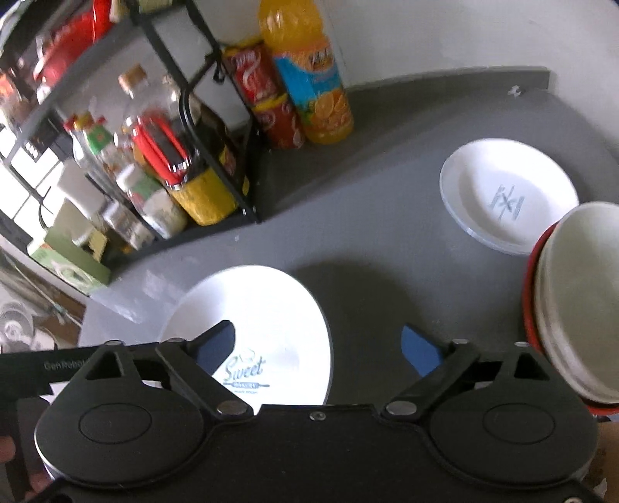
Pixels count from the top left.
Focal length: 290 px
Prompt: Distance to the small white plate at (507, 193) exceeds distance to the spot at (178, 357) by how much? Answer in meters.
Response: ~0.211 m

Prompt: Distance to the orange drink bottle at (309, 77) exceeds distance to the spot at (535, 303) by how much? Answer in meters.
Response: ~0.170 m

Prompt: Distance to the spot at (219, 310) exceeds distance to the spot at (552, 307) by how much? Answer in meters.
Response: ~0.175 m

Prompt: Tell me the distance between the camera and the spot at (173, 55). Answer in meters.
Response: ~0.323 m

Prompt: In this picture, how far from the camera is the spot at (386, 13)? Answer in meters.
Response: ~0.307 m

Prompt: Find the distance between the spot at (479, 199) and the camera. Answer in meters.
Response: ~0.295 m

